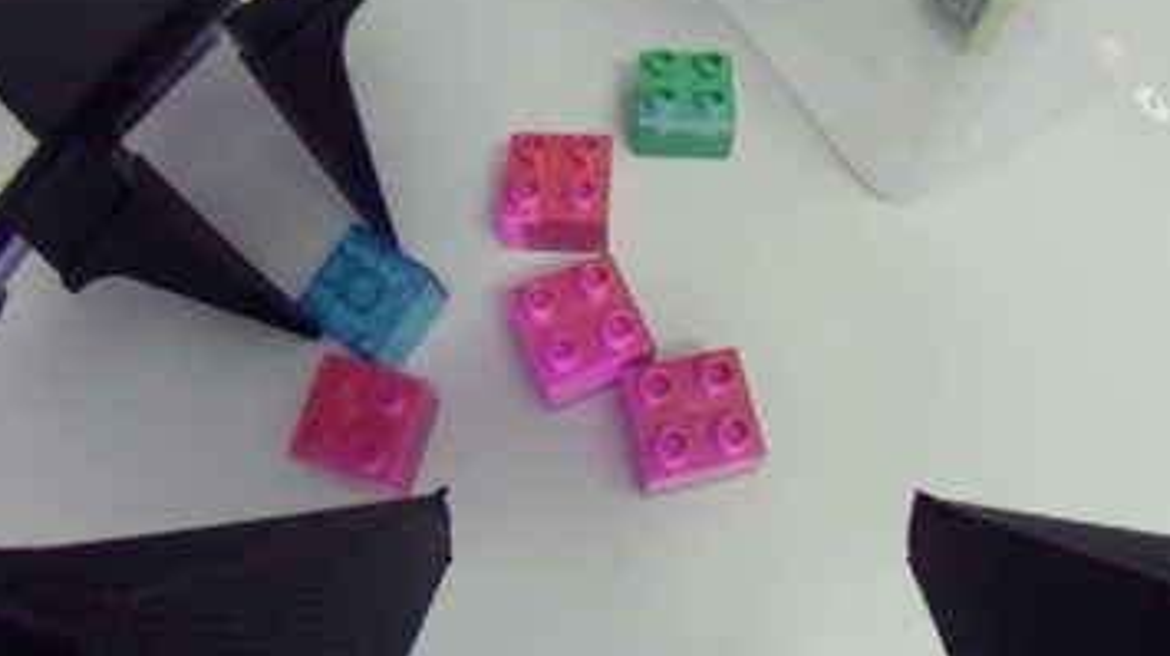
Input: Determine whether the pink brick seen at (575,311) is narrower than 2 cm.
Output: No
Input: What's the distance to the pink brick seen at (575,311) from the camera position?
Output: 20.1 cm
